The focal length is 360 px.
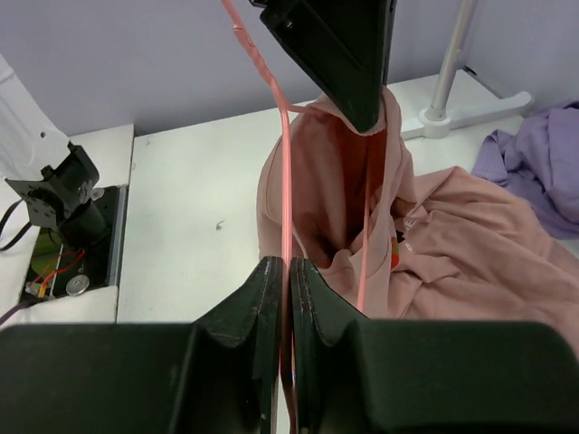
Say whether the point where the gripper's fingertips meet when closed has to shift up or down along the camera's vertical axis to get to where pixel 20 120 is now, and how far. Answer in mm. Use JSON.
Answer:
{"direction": "up", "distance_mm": 118}

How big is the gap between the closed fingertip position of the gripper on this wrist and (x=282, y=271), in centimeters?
2.0

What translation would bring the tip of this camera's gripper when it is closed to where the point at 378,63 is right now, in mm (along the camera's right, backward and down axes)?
(49, -39, -101)

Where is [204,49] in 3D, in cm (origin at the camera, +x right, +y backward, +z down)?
(-14.8, -63.9, -30.0)

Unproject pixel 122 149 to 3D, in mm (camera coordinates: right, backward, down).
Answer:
(-304, -658, -122)

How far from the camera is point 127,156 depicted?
643mm

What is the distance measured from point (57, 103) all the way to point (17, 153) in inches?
13.40

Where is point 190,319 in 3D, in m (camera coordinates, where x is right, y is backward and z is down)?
(-0.114, -0.421, 0.123)

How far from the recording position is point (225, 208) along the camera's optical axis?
539mm

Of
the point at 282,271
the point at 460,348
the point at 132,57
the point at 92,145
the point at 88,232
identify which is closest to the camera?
the point at 460,348

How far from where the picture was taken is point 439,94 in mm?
568

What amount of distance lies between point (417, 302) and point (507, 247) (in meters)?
0.13

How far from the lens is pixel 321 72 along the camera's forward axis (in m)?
0.20

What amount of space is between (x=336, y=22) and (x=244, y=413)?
17.9 centimetres

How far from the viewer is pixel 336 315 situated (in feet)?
0.27

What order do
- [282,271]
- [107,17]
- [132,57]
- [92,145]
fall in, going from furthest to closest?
[92,145], [132,57], [107,17], [282,271]

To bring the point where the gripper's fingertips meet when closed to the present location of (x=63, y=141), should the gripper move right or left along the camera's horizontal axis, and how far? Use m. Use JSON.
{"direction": "left", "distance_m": 0.261}

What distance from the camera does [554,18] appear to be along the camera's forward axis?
570 mm

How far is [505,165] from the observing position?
1.727ft

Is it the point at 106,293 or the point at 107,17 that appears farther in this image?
the point at 107,17

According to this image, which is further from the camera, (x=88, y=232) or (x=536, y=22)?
(x=536, y=22)

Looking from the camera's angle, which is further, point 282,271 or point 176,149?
point 176,149

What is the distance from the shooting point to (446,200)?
0.48 meters

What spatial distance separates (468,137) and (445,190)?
18.5 centimetres

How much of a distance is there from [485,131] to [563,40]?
172mm

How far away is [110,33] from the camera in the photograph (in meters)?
0.59

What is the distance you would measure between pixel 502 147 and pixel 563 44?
0.657ft
